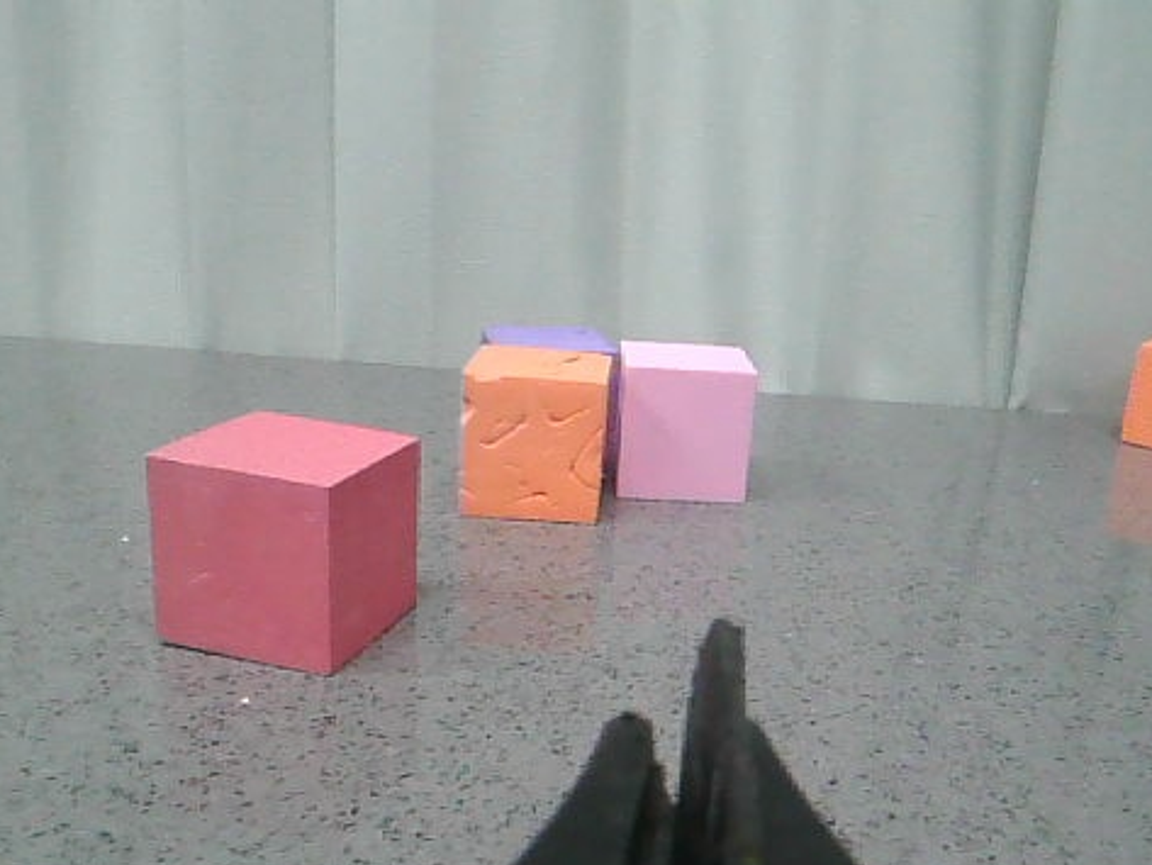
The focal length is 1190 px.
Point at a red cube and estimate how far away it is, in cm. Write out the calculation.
Position in the image: (286, 517)
Edge pixels: (151, 537), (414, 546)
Size in pixels = √((414 - 151)² + (546 - 537)²) = 263 px
Actual size ≈ 7.9 cm
Distance = focal length × actual size / size in pixels = 1190 × 7.9 / 263 = 35.7 cm
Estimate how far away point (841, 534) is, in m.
0.524
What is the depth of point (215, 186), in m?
0.739
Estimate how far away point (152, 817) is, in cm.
28.9
